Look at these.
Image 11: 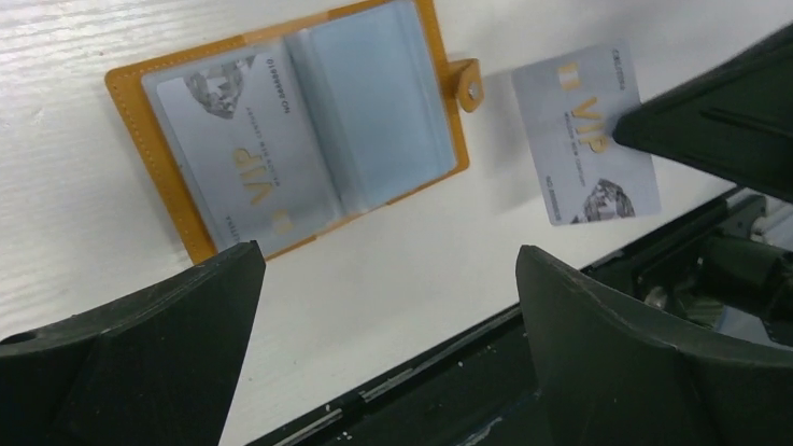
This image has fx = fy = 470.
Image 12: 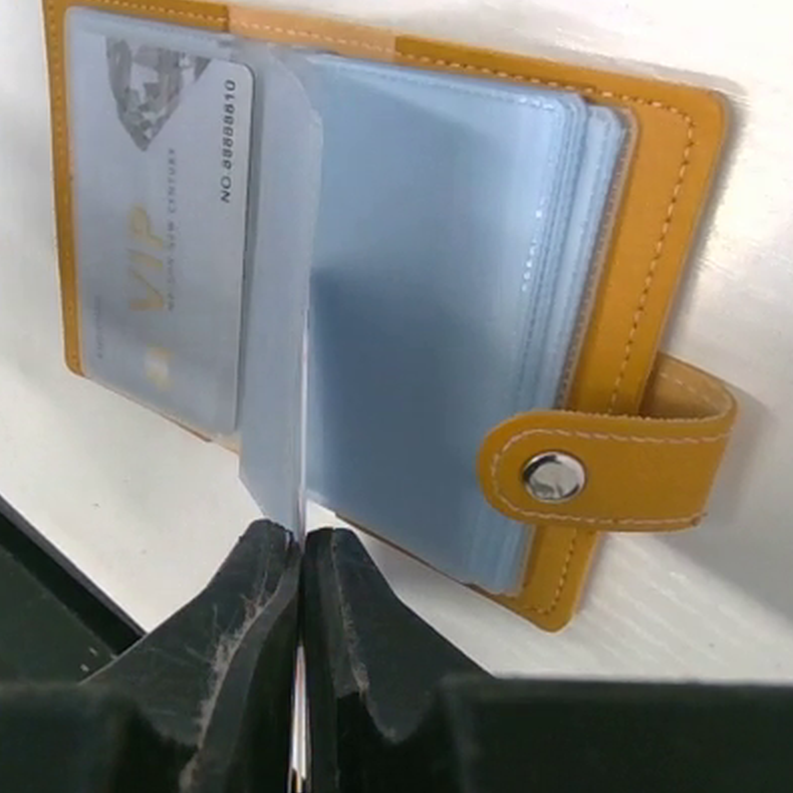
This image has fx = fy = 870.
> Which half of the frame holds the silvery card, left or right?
left
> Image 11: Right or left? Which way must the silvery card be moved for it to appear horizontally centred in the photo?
left
